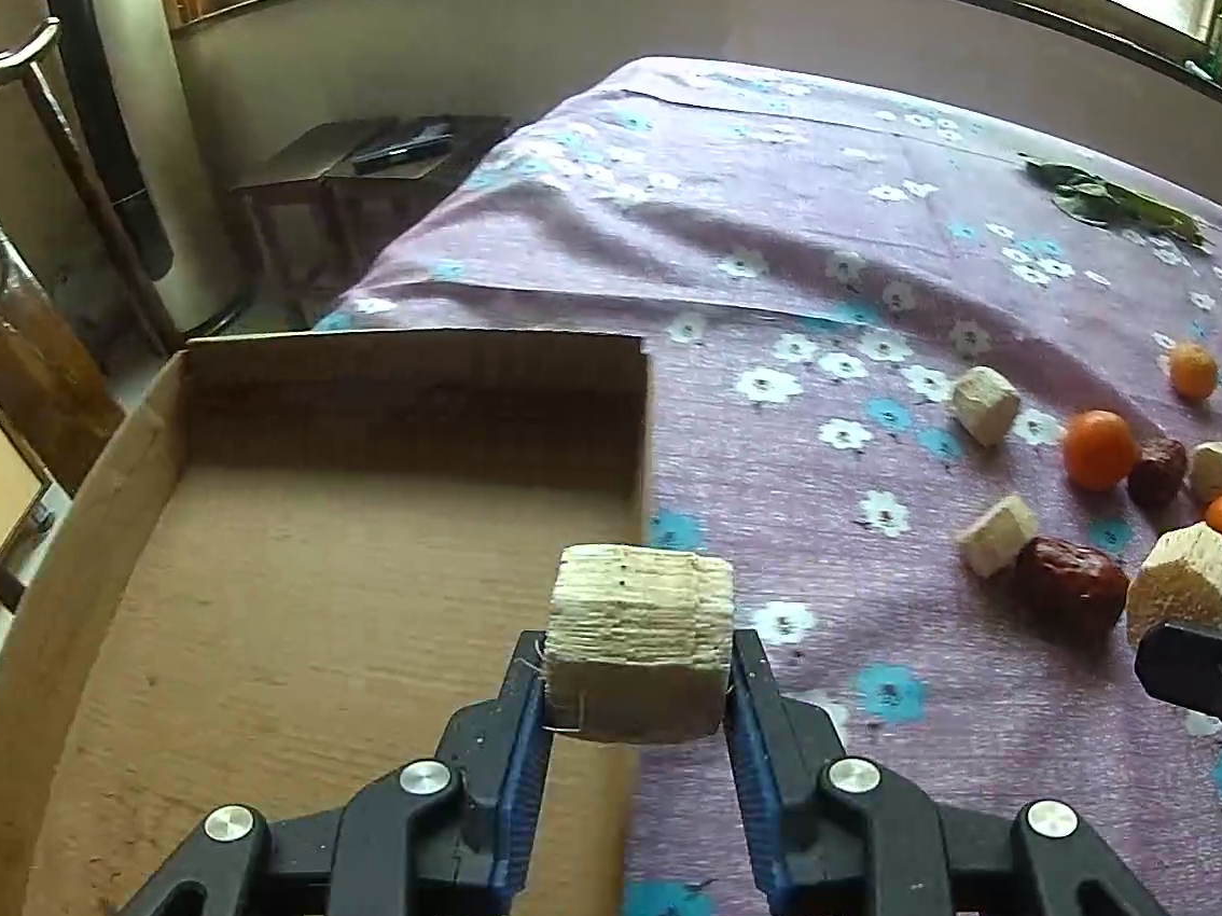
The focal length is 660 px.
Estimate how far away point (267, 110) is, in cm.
136.7
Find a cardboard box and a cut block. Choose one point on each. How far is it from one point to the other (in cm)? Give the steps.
Cardboard box: pixel (308, 555), depth ~ 21.1 cm
Cut block: pixel (638, 633), depth ~ 10.2 cm
Difference in the image plane ~ 11.6 cm
Depth difference = 21.1 - 10.2 = 10.9 cm
Straight-line distance = sqrt(difference in the image plane**2 + depth difference**2) = sqrt(11.6**2 + 10.9**2) = 15.9 cm
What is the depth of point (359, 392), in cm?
26.1
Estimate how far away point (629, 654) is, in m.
0.101
